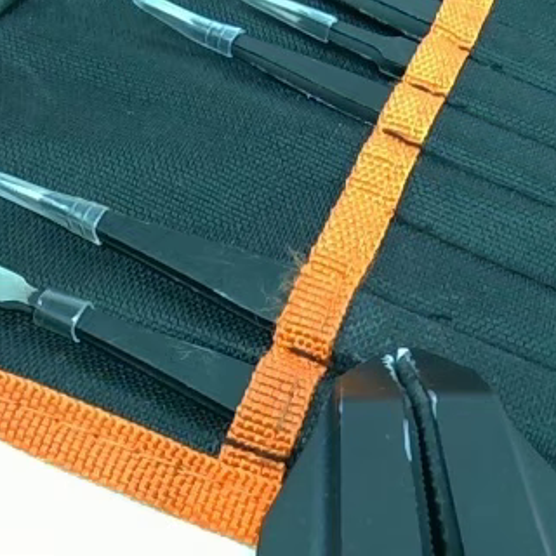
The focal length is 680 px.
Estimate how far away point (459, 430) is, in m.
0.072
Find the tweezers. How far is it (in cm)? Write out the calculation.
Pixel: (357, 94)
Edges: (157, 18), (383, 105)
Size in the image = √((383 - 157)² + (105 - 18)²) = 242 px
True size ≈ 5.1 cm
Depth = focal length × true size / size in the image = 680 × 5.1 / 242 = 14.3 cm
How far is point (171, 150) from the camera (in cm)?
12.4
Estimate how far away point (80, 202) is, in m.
0.114
